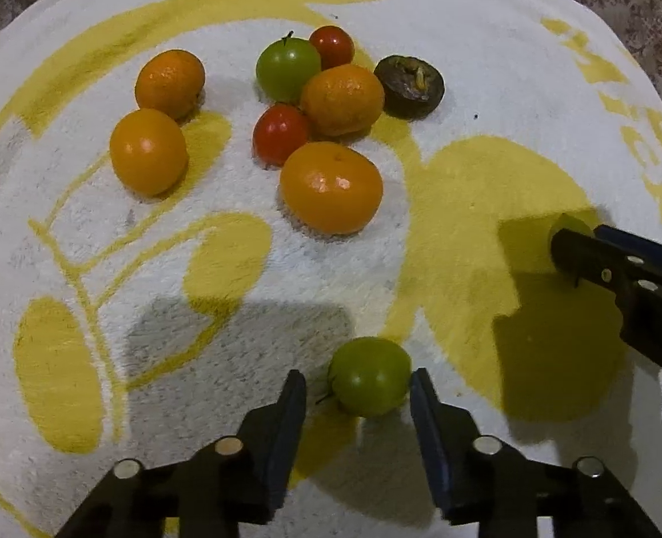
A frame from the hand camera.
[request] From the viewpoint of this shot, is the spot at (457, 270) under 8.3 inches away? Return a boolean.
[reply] True
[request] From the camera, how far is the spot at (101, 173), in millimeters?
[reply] 149 millimeters
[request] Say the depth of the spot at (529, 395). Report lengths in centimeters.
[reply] 13.4 centimeters
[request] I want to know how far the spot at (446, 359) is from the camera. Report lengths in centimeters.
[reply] 13.8 centimeters
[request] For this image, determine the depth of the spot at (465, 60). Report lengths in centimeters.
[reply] 19.1 centimeters
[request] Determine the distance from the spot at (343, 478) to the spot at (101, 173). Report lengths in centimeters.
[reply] 18.3 centimeters
